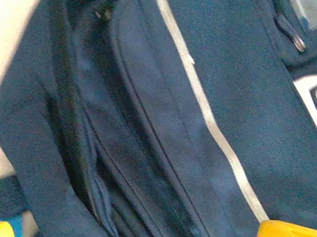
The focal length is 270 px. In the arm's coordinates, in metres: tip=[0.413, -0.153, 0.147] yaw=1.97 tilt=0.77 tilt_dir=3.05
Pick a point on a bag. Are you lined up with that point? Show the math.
Bag: at (186, 107)
Where the gripper would land if lowered vertically: (83, 218)
Gap right in the image ~ 0.070 m
Gap up in the image ~ 0.074 m
Image right, in the arm's axes = (cos(yaw), sin(yaw)) = (cos(1.97), sin(1.97)) = (-0.389, 0.921)
Image up, in the arm's axes = (-sin(yaw), cos(yaw)) = (-0.921, -0.389)
Move = gap right * image right + gap up * image up = 0.070 * (-0.389, 0.921) + 0.074 * (-0.921, -0.389) = (-0.095, 0.036) m
Goal = tip + move = (0.413, -0.153) + (-0.095, 0.036) = (0.318, -0.117) m
Length of the move = sqrt((-0.095)**2 + 0.036**2) = 0.102 m
Lined up (within 0.02 m)? 0.102 >= 0.02, so no
